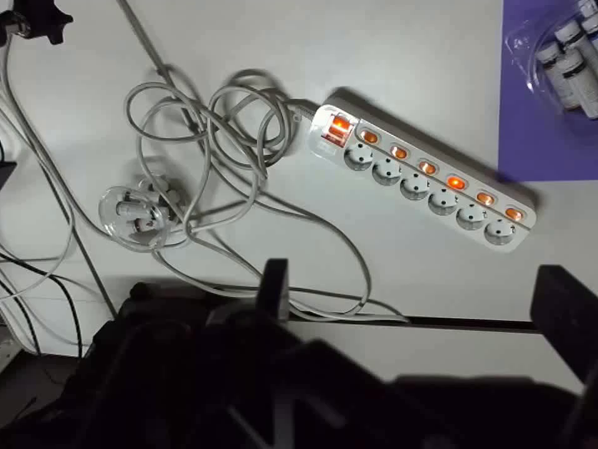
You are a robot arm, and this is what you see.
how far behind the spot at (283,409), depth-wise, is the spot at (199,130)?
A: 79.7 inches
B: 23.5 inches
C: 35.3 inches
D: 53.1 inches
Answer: B
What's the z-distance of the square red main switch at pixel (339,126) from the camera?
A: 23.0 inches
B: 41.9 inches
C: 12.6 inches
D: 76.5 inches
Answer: A
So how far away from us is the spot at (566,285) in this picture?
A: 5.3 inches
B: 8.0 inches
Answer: A
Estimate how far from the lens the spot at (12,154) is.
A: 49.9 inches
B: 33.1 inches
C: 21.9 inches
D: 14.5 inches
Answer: B
